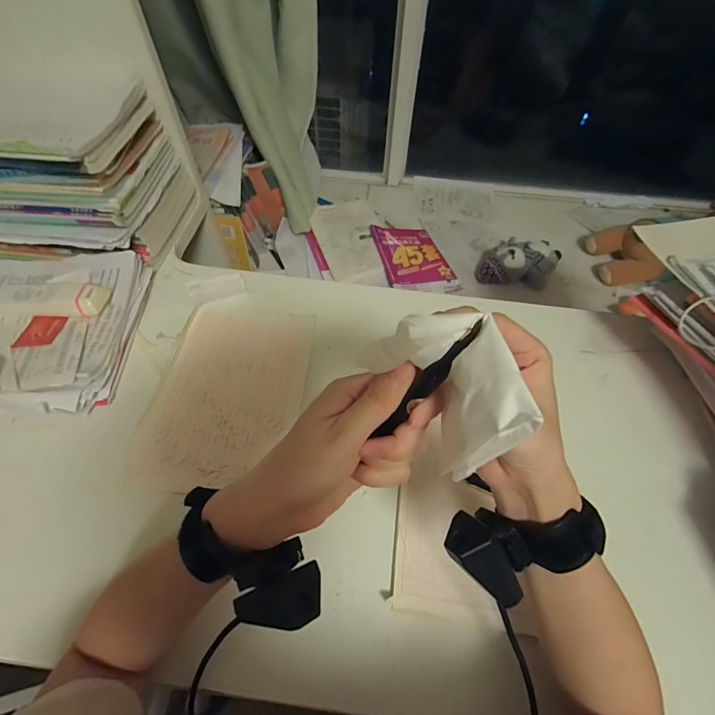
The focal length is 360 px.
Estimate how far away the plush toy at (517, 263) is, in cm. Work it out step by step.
Edge pixels: (479, 259), (556, 267)
Physical size ≈ 22.7 cm
Apparent size = √((556 - 479)² + (267 - 259)²) = 77 px
Depth = focal length · physical size / apparent size = 360 · 22.7 / 77 = 106.1 cm
